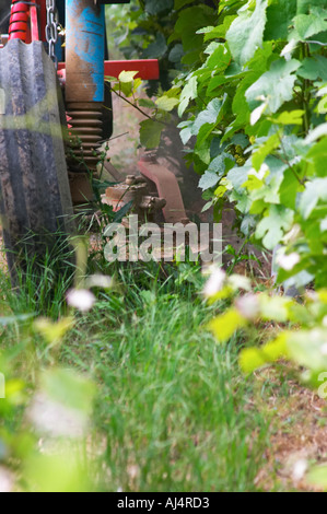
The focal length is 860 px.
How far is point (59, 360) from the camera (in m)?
2.141
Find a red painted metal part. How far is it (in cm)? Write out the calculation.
Position in the image: (128, 66)
Edges: (58, 66), (158, 69)
Apparent size = √((158 − 58)² + (69 − 66)²) = 100 px
True size ≈ 38.0 cm
Depth = focal length × true size ÷ apparent size = 860 × 38.0 ÷ 100 = 326.8 cm
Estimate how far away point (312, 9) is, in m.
2.085
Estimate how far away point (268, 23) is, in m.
2.135
